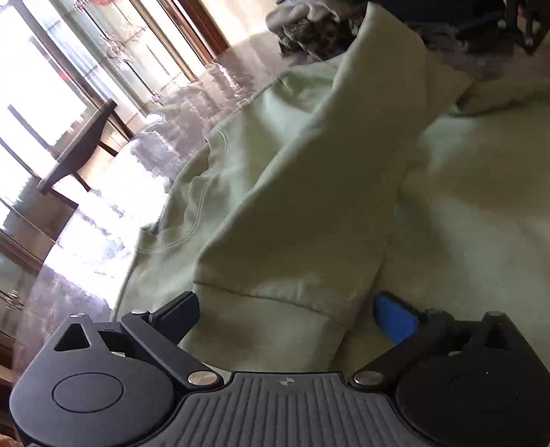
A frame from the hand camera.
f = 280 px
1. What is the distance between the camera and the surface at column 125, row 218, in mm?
380 millimeters
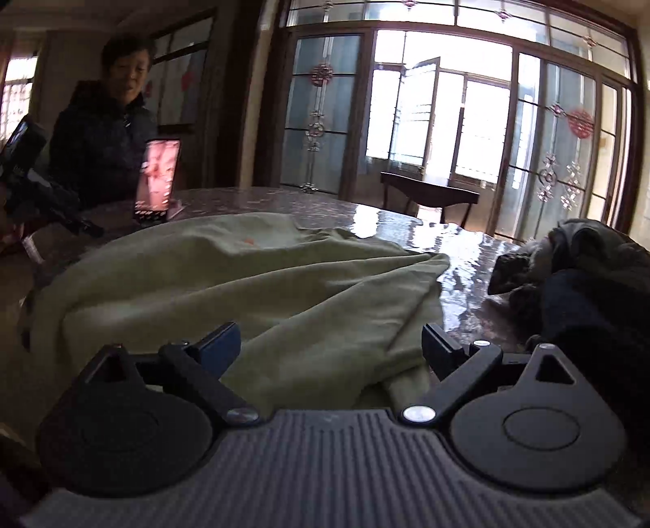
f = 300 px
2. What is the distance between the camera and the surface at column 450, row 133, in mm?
2291 millimeters
